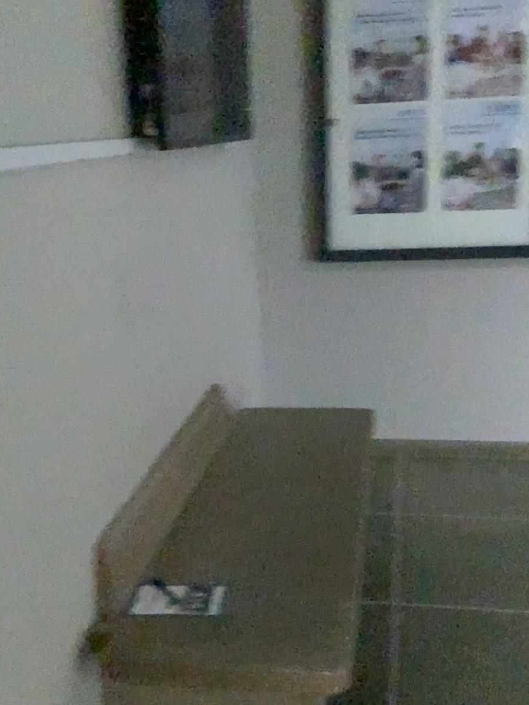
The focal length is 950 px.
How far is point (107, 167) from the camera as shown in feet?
6.95

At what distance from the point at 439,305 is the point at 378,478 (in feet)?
2.58

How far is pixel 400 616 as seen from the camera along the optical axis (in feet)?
9.22

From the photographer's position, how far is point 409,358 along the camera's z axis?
413cm

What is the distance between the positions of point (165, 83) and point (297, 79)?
64.4 inches

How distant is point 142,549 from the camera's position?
7.34ft

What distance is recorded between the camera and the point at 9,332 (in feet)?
5.21

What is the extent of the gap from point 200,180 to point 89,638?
1.64 m

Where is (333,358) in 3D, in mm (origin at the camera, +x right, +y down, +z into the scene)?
(304, 29, 4167)

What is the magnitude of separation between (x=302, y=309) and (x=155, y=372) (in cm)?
169

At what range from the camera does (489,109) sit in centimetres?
384

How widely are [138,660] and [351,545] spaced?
0.66 m

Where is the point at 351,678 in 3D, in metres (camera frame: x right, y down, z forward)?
(0.23, 0.87, 2.50)

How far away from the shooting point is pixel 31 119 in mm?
1695

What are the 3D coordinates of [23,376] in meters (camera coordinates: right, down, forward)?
(-0.42, 0.04, 1.64)

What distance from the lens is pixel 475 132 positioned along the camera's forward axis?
386 centimetres

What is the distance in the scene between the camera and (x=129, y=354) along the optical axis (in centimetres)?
228
